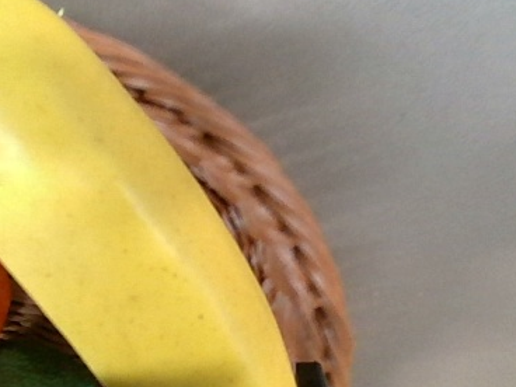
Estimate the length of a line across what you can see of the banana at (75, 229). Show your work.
True size ~ 3.4 cm
Opposite edges: (11, 272), (180, 161)
Size in the image = sqrt((180 - 11)**2 + (272 - 161)**2) = 202 px
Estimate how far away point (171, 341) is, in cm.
9.7
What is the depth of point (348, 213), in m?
0.24
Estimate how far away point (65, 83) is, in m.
0.09
